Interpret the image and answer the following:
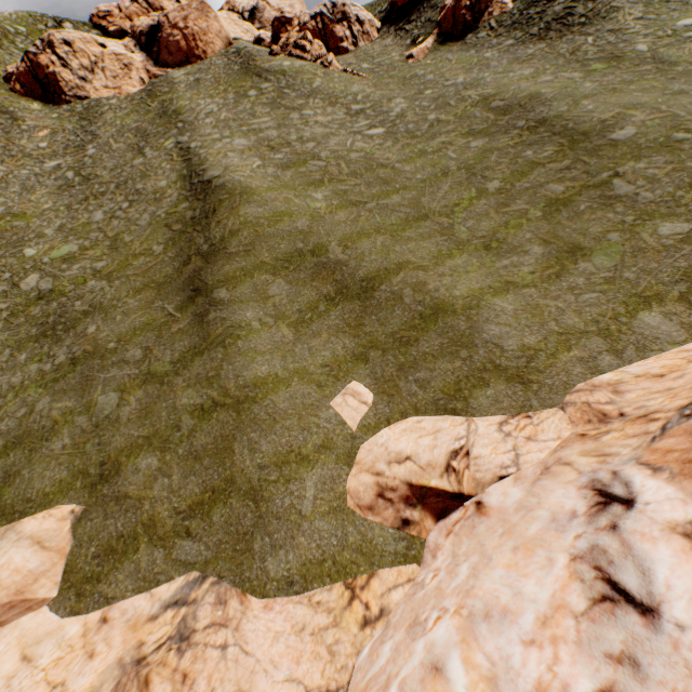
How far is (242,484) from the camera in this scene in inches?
426

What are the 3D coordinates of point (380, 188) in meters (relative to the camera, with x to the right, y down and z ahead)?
(1.97, -9.11, 20.03)

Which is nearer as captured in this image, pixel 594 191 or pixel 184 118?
pixel 594 191

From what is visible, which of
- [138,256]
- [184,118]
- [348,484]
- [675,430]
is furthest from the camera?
[184,118]

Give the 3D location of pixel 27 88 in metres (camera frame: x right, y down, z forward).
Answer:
(-35.35, -28.62, 38.41)

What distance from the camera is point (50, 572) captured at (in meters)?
10.8

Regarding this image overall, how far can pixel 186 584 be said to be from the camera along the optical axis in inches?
376

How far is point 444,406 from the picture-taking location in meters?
11.3

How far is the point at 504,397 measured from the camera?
10.8 metres

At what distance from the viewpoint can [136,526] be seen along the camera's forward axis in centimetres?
1109

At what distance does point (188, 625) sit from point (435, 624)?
6.51 metres

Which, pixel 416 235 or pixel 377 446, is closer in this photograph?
pixel 377 446

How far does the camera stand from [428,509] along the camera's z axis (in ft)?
30.8

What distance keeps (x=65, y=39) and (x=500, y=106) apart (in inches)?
1862

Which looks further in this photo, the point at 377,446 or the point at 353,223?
the point at 353,223

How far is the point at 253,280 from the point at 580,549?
593 inches

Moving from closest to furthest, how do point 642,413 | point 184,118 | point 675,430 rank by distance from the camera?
point 675,430 → point 642,413 → point 184,118

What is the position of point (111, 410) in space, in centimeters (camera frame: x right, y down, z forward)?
(-969, 266, 1433)

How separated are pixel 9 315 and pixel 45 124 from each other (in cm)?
2680

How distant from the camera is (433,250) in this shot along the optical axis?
15.9 metres

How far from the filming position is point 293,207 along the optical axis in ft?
63.2

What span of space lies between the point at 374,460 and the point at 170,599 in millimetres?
6615

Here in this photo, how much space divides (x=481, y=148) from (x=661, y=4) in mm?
18491
